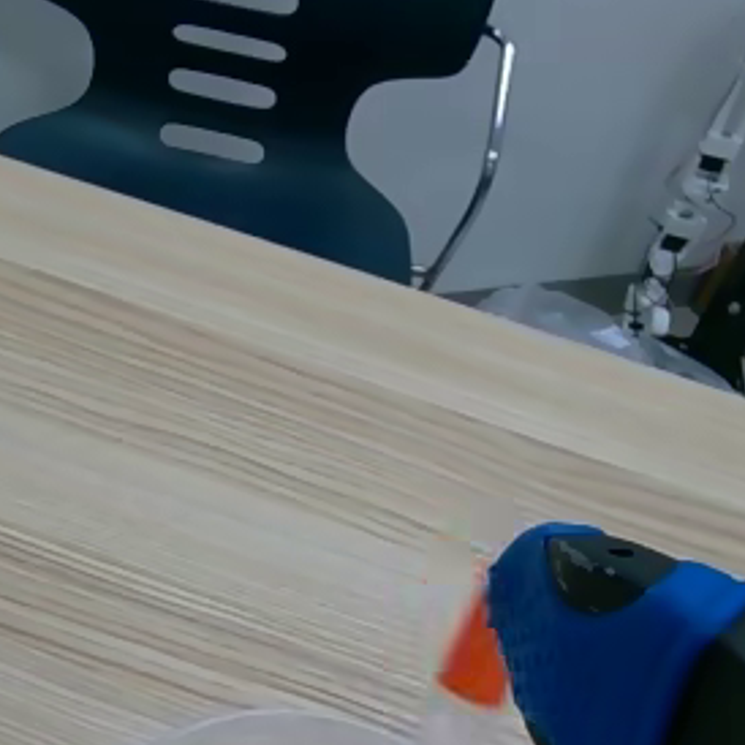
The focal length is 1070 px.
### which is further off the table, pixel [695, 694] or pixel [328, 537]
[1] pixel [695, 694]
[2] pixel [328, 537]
[1] pixel [695, 694]

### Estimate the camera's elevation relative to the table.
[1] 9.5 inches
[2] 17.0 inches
[1] 9.5 inches

